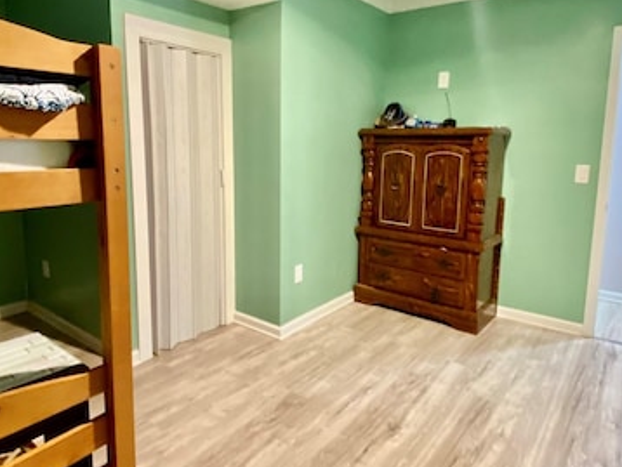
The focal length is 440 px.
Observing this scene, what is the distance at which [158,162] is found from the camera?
7.99ft

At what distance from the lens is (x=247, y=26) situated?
263 centimetres

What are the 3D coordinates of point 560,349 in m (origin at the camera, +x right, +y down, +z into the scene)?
(1.50, 0.69, 2.81)

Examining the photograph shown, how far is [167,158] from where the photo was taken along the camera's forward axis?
2.47 metres

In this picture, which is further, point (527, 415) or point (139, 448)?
point (527, 415)

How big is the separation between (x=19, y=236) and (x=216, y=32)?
1.98 metres

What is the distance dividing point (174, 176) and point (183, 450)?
1.42 m

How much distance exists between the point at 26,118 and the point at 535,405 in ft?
7.82

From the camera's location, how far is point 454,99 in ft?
10.6

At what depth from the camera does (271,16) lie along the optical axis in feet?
8.27

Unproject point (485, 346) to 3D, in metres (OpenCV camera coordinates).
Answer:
(1.06, 0.67, 2.83)

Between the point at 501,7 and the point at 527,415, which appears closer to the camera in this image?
the point at 527,415

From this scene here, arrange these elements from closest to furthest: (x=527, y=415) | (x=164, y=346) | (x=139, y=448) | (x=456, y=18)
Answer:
(x=139, y=448), (x=527, y=415), (x=164, y=346), (x=456, y=18)

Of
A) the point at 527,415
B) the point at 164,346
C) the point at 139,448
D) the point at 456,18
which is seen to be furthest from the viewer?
the point at 456,18

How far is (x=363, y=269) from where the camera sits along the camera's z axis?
3.46 meters

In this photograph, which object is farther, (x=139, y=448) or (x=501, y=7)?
(x=501, y=7)

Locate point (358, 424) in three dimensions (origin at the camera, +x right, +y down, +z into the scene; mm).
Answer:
(204, 832, 2039)

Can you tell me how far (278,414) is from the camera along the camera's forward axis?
2076 mm

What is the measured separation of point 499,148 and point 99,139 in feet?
8.77

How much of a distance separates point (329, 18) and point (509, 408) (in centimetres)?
248

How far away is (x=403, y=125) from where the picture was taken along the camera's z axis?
3198 mm

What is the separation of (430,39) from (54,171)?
9.88ft

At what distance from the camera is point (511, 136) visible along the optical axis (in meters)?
3.07
